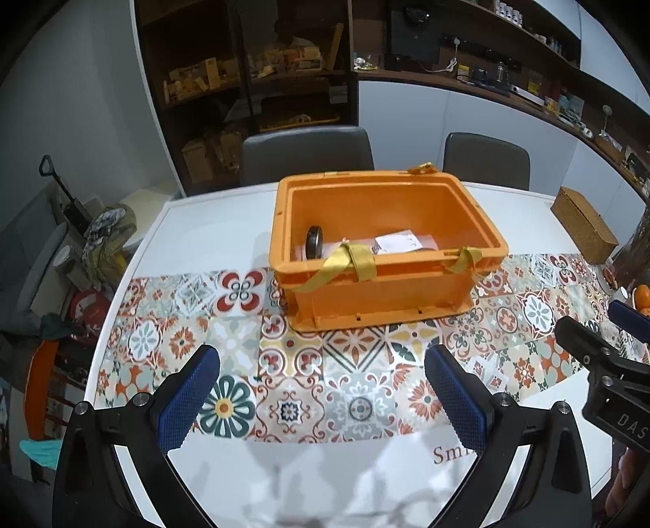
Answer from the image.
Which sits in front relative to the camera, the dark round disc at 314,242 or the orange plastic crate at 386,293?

Looks like the orange plastic crate.

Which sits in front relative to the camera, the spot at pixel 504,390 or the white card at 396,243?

Looks like the spot at pixel 504,390.

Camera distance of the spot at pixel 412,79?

About 68.8 centimeters.

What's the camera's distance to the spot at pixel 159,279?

About 44.4 centimeters from the camera.

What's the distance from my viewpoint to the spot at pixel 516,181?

Roughly 61.3 centimeters from the viewpoint.

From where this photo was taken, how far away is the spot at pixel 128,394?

It's roughly 28.9 centimeters from the lens.

